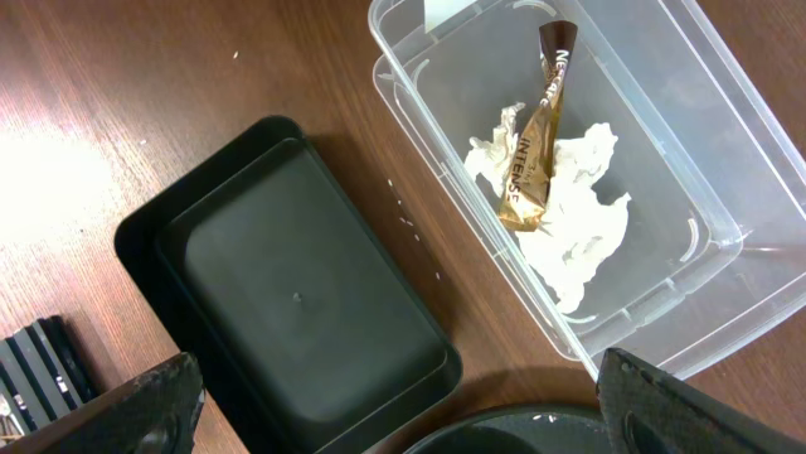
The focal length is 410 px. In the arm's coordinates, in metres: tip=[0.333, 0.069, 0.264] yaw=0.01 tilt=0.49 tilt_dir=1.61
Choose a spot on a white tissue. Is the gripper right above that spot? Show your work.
White tissue: pixel (577, 237)
Spot straight below the gripper: (408, 276)
Error right in the image ≈ 0.140 m
Error up in the image ≈ 0.036 m
Image right, in the arm's axes = (cos(yaw), sin(yaw)) = (cos(0.01), sin(0.01)) = (1.000, 0.010)
Image up, in the arm's axes = (-sin(yaw), cos(yaw)) = (-0.010, 1.000)
Move = error right × image right + error up × image up = 0.140 × (1.000, 0.010) + 0.036 × (-0.010, 1.000) = (0.140, 0.037) m
New position = tip + move = (0.333, 0.069) + (0.140, 0.037) = (0.473, 0.106) m
Distance to move = √(0.140² + 0.037²) = 0.145 m
Lined up (within 0.02 m)? 0.145 ≥ 0.02, so no
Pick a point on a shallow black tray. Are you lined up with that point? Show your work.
Shallow black tray: pixel (281, 296)
Spot straight below the gripper: (408, 276)
Error right in the image ≈ -0.115 m
Error up in the image ≈ -0.020 m
Image right, in the arm's axes = (cos(yaw), sin(yaw)) = (cos(0.01), sin(0.01)) = (1.000, 0.010)
Image up, in the arm's axes = (-sin(yaw), cos(yaw)) = (-0.010, 1.000)
Move = error right × image right + error up × image up = -0.115 × (1.000, 0.010) + (-0.020) × (-0.010, 1.000) = (-0.115, -0.021) m
New position = tip + move = (0.333, 0.069) + (-0.115, -0.021) = (0.218, 0.048) m
Distance to move = √((-0.115)² + (-0.021)²) = 0.117 m
Lined up (within 0.02 m)? 0.117 ≥ 0.02, so no
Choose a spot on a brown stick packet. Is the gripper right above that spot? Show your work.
Brown stick packet: pixel (522, 208)
Spot straight below the gripper: (408, 276)
Error right in the image ≈ 0.093 m
Error up in the image ≈ 0.058 m
Image right, in the arm's axes = (cos(yaw), sin(yaw)) = (cos(0.01), sin(0.01)) = (1.000, 0.010)
Image up, in the arm's axes = (-sin(yaw), cos(yaw)) = (-0.010, 1.000)
Move = error right × image right + error up × image up = 0.093 × (1.000, 0.010) + 0.058 × (-0.010, 1.000) = (0.092, 0.059) m
New position = tip + move = (0.333, 0.069) + (0.092, 0.059) = (0.425, 0.128) m
Distance to move = √(0.092² + 0.059²) = 0.109 m
Lined up (within 0.02 m)? 0.109 ≥ 0.02, so no
